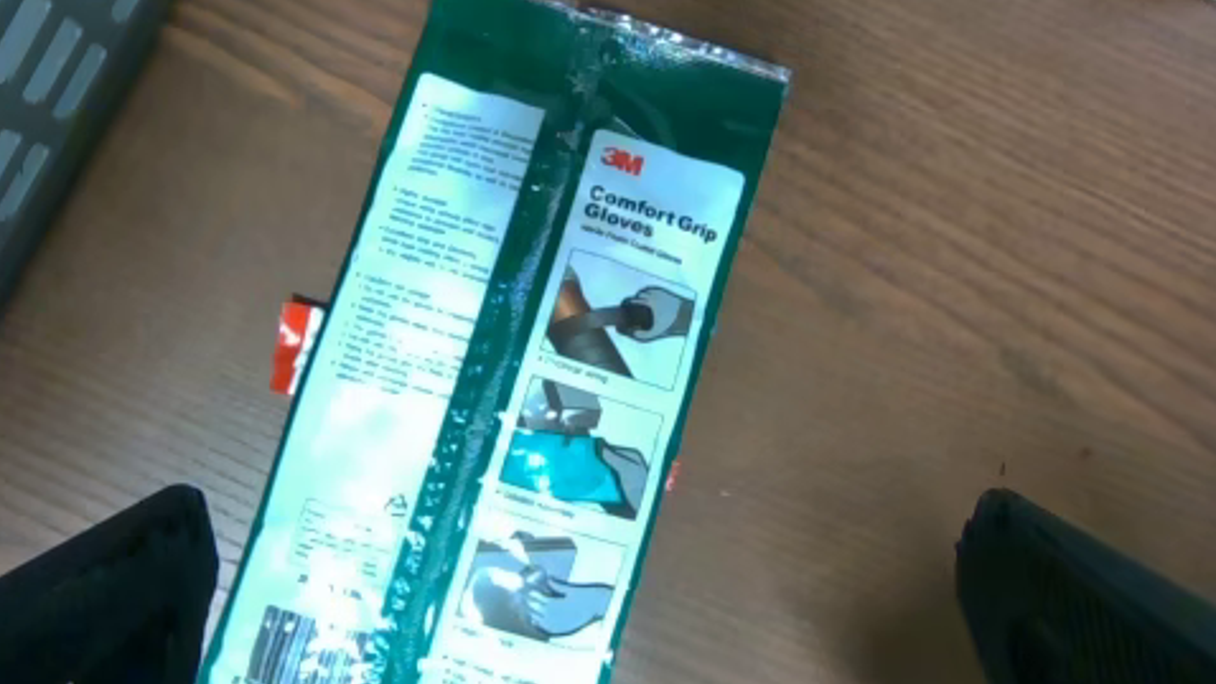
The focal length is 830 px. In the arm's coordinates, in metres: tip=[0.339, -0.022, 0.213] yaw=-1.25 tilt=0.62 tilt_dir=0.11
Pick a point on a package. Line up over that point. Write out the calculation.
Package: pixel (522, 344)
Going straight down, the gripper lands at: (494, 424)
Offset right in the picture: about 0.009 m
Offset up in the picture: about 0.028 m
Picture right, in the arm's axes = (cos(yaw), sin(yaw)) = (cos(-1.25), sin(-1.25)) = (0.315, -0.949)
Picture up, in the arm's axes = (-sin(yaw), cos(yaw)) = (0.949, 0.315)
Move = offset right * picture right + offset up * picture up = 0.009 * (0.315, -0.949) + 0.028 * (0.949, 0.315) = (0.029, 0.000) m
Target = tip + move = (0.339, -0.022) + (0.029, 0.000) = (0.368, -0.022) m
Distance to move = sqrt(0.029^2 + 0.000^2) = 0.029 m
Already lined up (within 0.02 m)? 0.029 >= 0.02, so no
